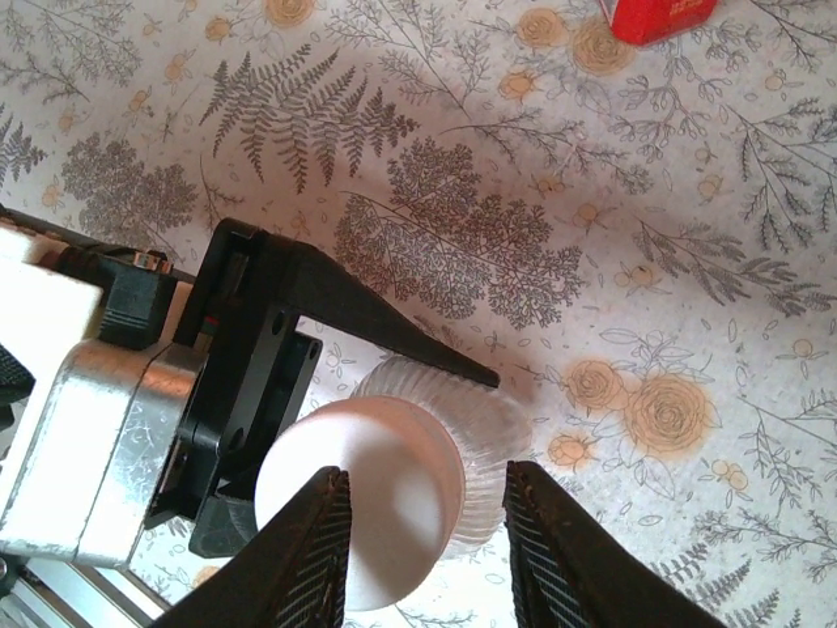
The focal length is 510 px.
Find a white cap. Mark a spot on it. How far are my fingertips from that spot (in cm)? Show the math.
Where the fingertips would meet: pixel (431, 489), depth ≈ 9.6 cm
White cap: pixel (399, 457), depth ≈ 9.4 cm
Ahead = object depth - fingertip depth = 9.4 - 9.6 = -0.2 cm
Right of the fingertips ≈ -0.6 cm
Down from the fingertips ≈ -0.7 cm
Total distance = √(ahead² + right² + down²) = √((-0.2)² + (-0.6)² + (-0.7)²) = 0.9 cm
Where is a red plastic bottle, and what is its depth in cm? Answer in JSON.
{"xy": [641, 22], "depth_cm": 27.4}
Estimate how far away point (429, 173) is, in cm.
31.8
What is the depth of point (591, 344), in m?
0.287
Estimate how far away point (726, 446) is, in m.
0.268
